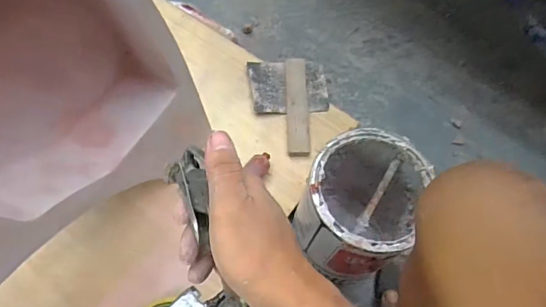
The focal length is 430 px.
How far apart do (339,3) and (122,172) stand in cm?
66.1

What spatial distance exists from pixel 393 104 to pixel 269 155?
301 millimetres

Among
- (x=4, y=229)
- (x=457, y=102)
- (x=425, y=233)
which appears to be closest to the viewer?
(x=425, y=233)

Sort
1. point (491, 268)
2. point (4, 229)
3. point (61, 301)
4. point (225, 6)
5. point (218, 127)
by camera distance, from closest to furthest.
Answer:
1. point (491, 268)
2. point (4, 229)
3. point (61, 301)
4. point (218, 127)
5. point (225, 6)

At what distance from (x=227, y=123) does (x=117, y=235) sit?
269 millimetres

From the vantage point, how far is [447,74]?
2.999ft

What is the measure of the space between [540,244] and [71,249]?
638mm

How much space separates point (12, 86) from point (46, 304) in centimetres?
37.0

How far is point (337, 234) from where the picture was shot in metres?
0.515

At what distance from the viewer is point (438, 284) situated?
320 mm

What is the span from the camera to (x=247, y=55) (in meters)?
0.846

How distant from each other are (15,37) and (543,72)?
3.155ft

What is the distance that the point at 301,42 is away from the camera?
92.0cm

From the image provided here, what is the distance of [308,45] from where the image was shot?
918mm

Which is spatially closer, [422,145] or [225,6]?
[422,145]

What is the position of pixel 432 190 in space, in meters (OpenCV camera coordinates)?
(0.127, 0.030, 0.341)

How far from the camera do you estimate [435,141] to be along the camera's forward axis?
0.829 m

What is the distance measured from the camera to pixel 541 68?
908mm

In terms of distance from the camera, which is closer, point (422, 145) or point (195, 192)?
point (195, 192)

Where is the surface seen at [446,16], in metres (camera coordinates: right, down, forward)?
(0.378, -0.299, 0.937)

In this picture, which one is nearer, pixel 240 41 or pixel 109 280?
pixel 109 280

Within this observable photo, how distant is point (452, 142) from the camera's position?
2.703ft

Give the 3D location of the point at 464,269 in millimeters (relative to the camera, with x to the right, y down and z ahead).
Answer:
(139, 84, 313)
